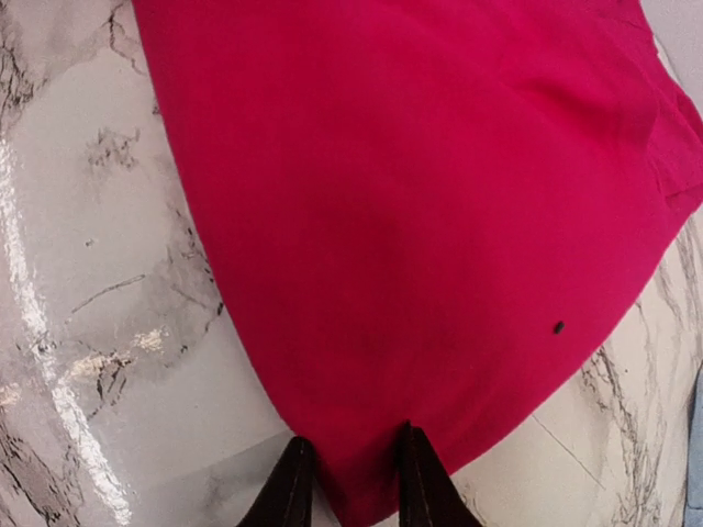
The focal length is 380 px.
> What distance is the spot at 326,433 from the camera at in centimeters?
about 9.5 centimeters
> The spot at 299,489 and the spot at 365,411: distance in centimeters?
about 3.2 centimeters
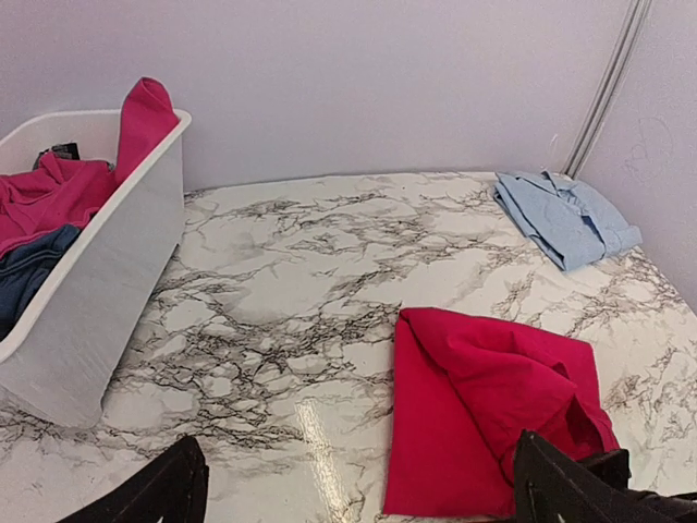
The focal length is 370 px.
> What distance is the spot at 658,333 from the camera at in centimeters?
about 45.4 centimeters
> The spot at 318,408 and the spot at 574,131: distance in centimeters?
about 81.9 centimeters
